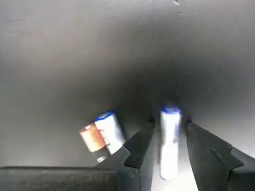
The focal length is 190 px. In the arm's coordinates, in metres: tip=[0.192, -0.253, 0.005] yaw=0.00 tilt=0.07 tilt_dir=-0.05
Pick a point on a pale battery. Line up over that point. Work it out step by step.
Pale battery: at (169, 142)
Where the gripper would land: (170, 128)
Gap right in the picture ≈ -0.001 m
Gap up in the picture ≈ -0.006 m
Picture right, in the arm's axes = (cos(yaw), sin(yaw)) = (cos(0.00), sin(0.00)) = (1.000, 0.000)
Picture up, in the arm's axes = (-sin(yaw), cos(yaw)) = (0.000, 1.000)
Move = gap right × picture right + gap up × picture up = -0.001 × (1.000, 0.000) + (-0.006) × (0.000, 1.000) = (-0.001, -0.006) m
Target = tip + move = (0.192, -0.253) + (-0.001, -0.006) = (0.191, -0.259) m
Length of the move = √((-0.001)² + (-0.006)²) = 0.006 m
Lined up to begin with (within 0.02 m)? 0.006 < 0.02, so yes
